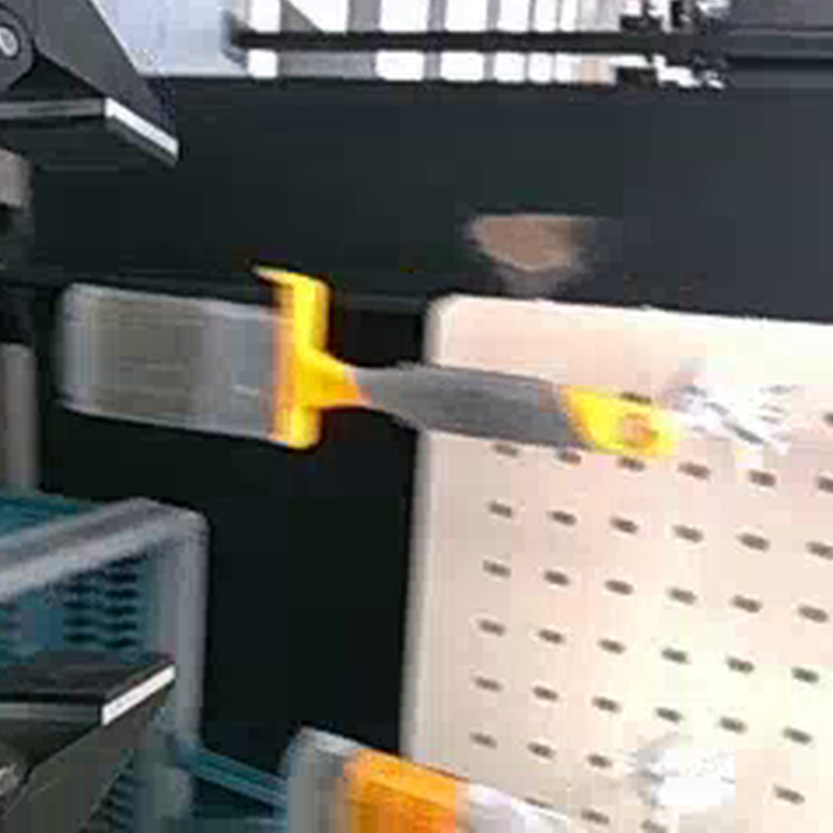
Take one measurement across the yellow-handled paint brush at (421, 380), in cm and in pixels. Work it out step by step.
Physical size ≈ 24.2 cm
Edges: (64, 323), (676, 421)
Apparent size = √((676 - 64)² + (421 - 323)²) = 620 px
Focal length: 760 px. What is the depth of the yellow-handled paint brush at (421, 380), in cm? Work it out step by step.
Distance = focal length × physical size / apparent size = 760 × 24.2 / 620 = 29.7 cm
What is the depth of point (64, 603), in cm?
40.1
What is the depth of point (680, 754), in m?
0.36
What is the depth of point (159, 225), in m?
0.42
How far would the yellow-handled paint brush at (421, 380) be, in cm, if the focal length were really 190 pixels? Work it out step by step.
Distance = focal length × physical size / apparent size = 190 × 24.2 / 620 = 7.4 cm
